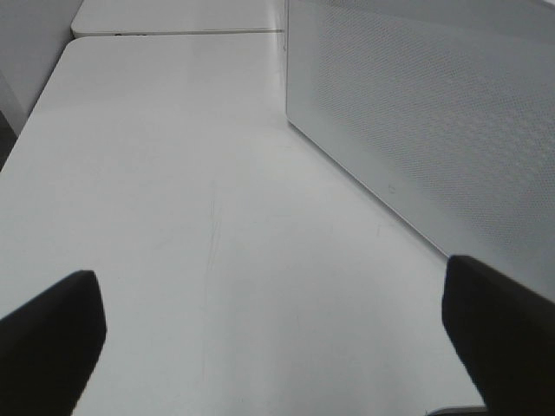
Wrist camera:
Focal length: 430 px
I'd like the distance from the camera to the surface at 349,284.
0.39m, roughly.
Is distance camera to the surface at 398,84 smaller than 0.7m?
Yep
